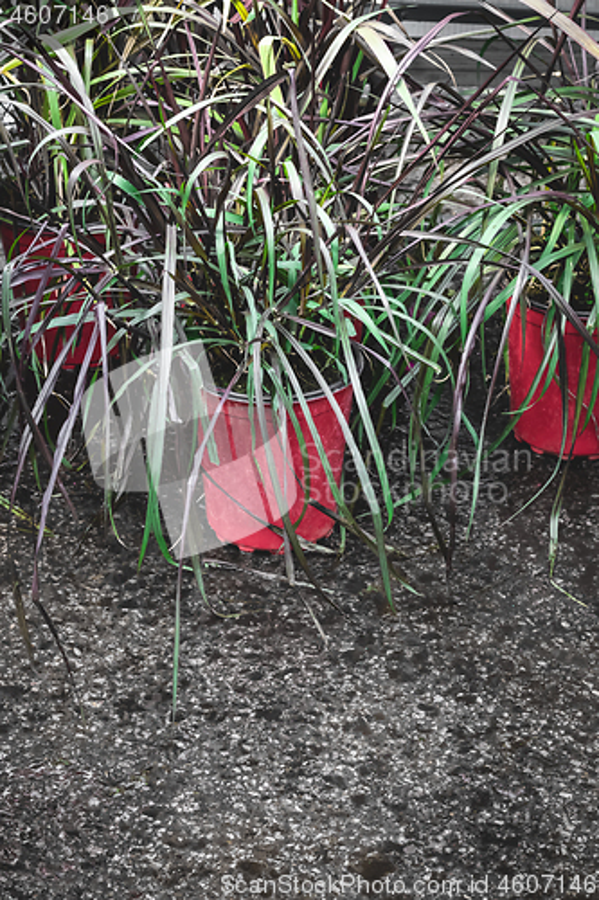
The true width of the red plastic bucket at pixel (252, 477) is 0.25 meters.
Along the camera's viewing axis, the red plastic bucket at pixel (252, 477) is 1.89 meters out.
